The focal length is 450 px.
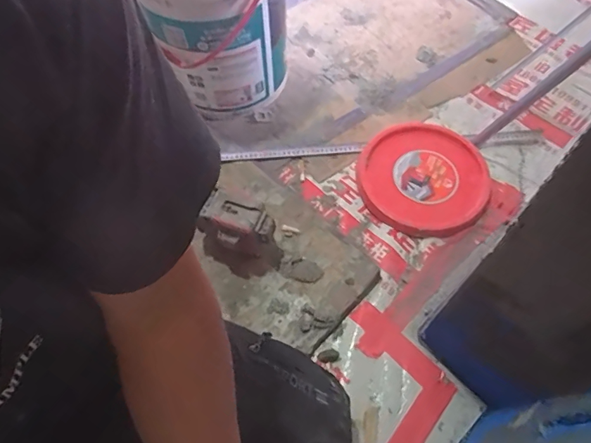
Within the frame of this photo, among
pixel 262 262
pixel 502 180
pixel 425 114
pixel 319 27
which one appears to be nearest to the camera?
pixel 262 262

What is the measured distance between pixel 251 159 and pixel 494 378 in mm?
621

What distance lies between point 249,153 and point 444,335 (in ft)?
1.80

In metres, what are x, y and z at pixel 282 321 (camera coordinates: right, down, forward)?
(-0.024, 0.180, 0.808)

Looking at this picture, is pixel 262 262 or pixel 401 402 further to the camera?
pixel 262 262

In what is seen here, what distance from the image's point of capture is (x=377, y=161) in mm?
965

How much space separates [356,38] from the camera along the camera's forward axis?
1.21 meters

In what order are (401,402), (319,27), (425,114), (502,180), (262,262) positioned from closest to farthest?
(401,402)
(262,262)
(502,180)
(425,114)
(319,27)

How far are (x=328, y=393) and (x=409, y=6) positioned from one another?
3.667 ft

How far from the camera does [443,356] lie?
76.1 centimetres

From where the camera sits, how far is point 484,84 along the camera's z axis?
1109mm

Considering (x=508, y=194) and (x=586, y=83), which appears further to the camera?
(x=586, y=83)

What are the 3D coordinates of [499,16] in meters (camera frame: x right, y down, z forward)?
(0.555, -0.558, 1.221)

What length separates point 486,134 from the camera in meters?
0.98

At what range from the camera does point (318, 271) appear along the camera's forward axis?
841 mm

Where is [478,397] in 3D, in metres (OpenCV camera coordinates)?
(0.304, 0.293, 0.745)

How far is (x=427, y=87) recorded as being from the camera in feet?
3.63

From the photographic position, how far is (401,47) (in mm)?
1211

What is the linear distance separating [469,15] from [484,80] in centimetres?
26.1

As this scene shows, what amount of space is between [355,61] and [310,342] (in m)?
0.74

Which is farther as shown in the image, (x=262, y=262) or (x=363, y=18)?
(x=363, y=18)

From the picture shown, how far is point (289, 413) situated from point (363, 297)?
30.4cm

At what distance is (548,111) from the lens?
3.451ft
